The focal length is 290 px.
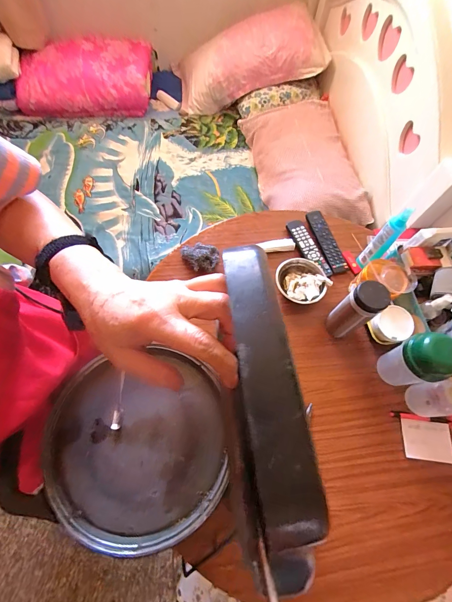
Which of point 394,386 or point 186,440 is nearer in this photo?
point 186,440

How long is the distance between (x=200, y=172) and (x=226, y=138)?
21.0cm

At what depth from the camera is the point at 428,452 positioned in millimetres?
615

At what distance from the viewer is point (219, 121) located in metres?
1.286

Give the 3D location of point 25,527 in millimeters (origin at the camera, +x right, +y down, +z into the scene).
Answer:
(-715, 805, 1057)

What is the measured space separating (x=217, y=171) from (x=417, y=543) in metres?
1.224

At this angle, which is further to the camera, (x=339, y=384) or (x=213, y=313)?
(x=339, y=384)

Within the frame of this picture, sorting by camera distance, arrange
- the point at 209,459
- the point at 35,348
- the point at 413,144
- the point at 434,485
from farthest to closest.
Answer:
the point at 413,144 → the point at 434,485 → the point at 209,459 → the point at 35,348

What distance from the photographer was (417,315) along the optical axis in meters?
0.673

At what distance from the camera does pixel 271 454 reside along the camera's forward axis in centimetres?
15.3

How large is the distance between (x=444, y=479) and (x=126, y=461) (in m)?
0.617

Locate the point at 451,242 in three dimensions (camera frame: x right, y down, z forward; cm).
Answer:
(50.5, -13.4, 66.8)

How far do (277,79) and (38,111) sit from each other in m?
1.001

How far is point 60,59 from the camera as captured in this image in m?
1.132

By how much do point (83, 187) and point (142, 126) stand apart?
37.4 cm

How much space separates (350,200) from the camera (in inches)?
37.38

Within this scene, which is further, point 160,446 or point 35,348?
point 160,446

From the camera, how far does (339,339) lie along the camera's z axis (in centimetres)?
70.6

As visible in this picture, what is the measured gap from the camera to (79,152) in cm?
119.5

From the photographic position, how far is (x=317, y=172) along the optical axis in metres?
1.055

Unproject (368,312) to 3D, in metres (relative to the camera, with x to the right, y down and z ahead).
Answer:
(0.272, 0.021, 0.570)

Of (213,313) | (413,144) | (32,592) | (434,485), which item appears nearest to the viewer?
(213,313)

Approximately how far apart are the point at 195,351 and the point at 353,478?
0.560 meters
